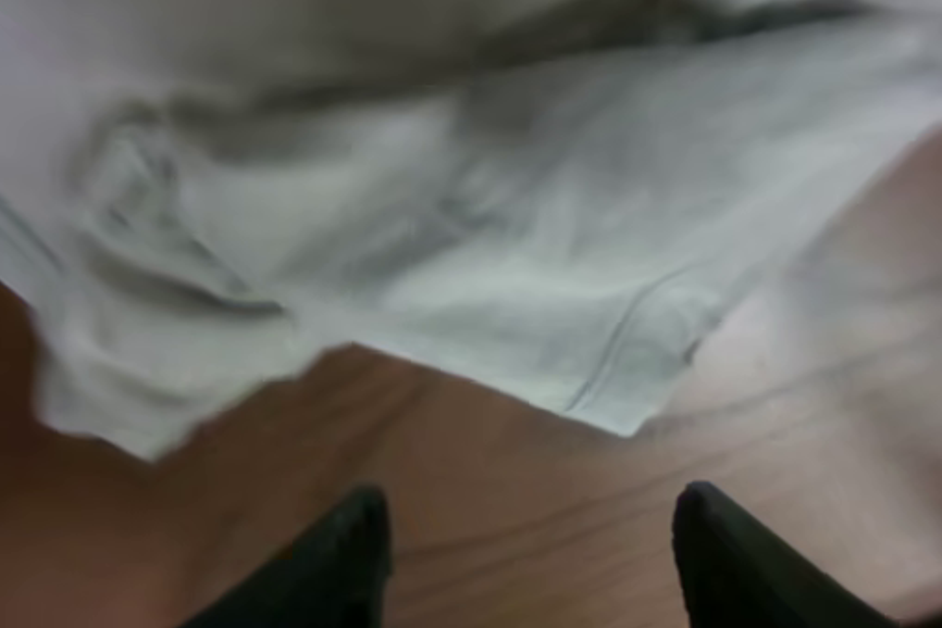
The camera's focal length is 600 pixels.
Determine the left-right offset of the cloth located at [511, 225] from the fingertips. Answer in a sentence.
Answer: To be in line with the cloth located at [511, 225], the fingertips should slide 0.005 m left.
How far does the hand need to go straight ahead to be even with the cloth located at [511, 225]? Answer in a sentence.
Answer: Along the gripper's pointing direction, the cloth located at [511, 225] lies ahead of the fingertips by 0.082 m.
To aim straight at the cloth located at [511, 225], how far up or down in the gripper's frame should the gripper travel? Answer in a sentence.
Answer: In the gripper's frame, the cloth located at [511, 225] sits relative to its pointing line, up or down, at 0.020 m up.
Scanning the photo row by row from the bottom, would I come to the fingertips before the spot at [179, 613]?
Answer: No.
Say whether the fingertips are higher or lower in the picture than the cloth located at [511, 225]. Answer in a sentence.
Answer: In the picture, the fingertips appear lower than the cloth located at [511, 225].
